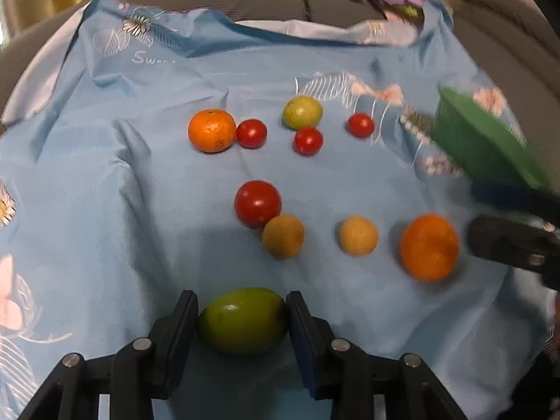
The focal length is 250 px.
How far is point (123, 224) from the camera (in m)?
0.130
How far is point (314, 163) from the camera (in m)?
0.202
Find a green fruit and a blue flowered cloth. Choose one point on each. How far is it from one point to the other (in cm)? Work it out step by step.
Green fruit: pixel (242, 320), depth ≈ 9.9 cm
Blue flowered cloth: pixel (82, 197), depth ≈ 15.5 cm
Offset in the image plane ≈ 13.7 cm
Depth offset = 15.5 − 9.9 = 5.6 cm
Straight-line distance = √(offset in the image plane² + depth offset²) = √(13.7² + 5.6²) = 14.8 cm
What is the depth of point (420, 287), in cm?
13.6
